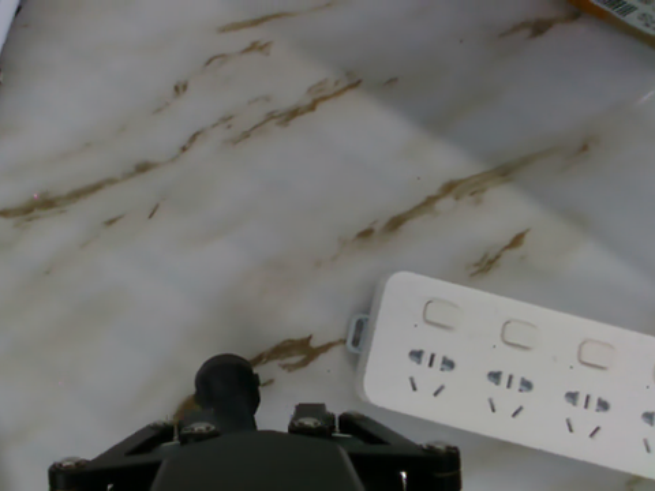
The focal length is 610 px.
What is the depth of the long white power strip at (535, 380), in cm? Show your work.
True span: about 7.1 cm
Endpoints: (519, 444), (553, 312)
Span in the image = sqrt((553 - 519)^2 + (444 - 312)^2) = 136 px
Depth = focal length * true span / span in the image = 610 * 7.1 / 136 = 31.8 cm
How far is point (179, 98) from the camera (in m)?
0.371
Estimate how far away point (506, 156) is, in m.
0.371
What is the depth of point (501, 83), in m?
0.378
